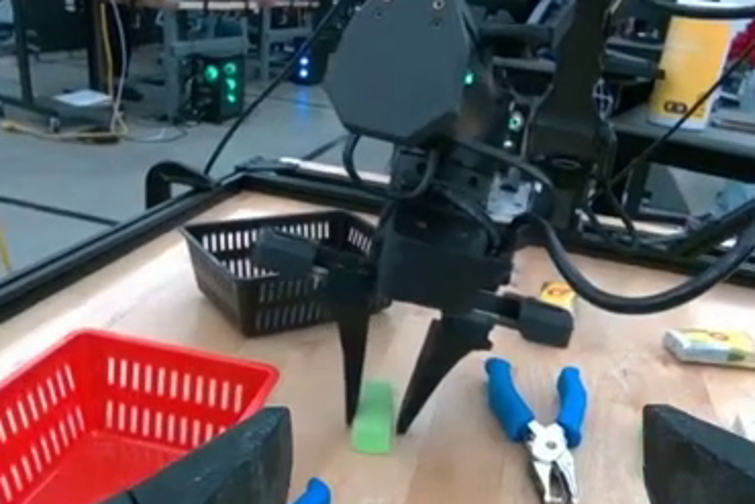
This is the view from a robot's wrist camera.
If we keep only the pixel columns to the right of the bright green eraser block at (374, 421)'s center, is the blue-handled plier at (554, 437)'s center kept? Yes.
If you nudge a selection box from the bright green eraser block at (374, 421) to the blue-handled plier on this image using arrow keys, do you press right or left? Right.
